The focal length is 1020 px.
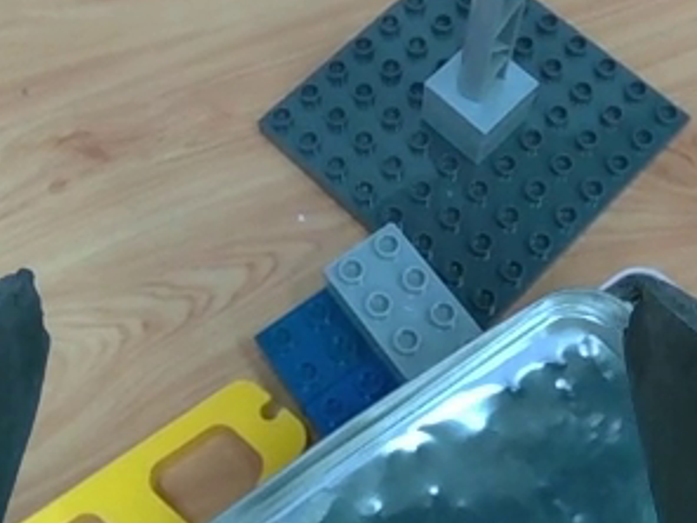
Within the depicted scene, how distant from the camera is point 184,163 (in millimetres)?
425

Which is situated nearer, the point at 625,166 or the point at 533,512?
the point at 533,512

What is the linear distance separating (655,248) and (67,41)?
268mm

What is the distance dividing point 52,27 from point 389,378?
0.737ft

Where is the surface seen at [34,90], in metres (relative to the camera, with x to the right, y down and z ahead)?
(-0.137, -0.075, 0.439)

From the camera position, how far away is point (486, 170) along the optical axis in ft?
1.349

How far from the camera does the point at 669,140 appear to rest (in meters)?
0.417

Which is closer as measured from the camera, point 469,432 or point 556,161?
point 469,432

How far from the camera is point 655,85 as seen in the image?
1.425ft

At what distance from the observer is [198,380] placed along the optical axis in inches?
15.41

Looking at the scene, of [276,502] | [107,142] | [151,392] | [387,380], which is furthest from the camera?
[107,142]

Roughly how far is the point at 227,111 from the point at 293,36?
1.85 inches

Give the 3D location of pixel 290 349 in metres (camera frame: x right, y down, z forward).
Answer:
(-0.021, 0.032, 0.376)

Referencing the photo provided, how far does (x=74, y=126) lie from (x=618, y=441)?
10.09 inches

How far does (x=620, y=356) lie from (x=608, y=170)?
10.5 cm

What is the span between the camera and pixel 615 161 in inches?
16.21

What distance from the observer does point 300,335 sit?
37.8 centimetres

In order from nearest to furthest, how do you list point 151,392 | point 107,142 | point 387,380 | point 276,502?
point 276,502 → point 387,380 → point 151,392 → point 107,142

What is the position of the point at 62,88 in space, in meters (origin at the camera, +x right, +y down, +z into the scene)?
(-0.125, -0.076, 0.440)

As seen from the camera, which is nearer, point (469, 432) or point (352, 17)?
point (469, 432)

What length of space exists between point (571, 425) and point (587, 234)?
10.9cm

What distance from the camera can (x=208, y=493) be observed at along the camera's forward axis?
372 millimetres

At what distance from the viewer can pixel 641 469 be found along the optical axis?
12.63 inches
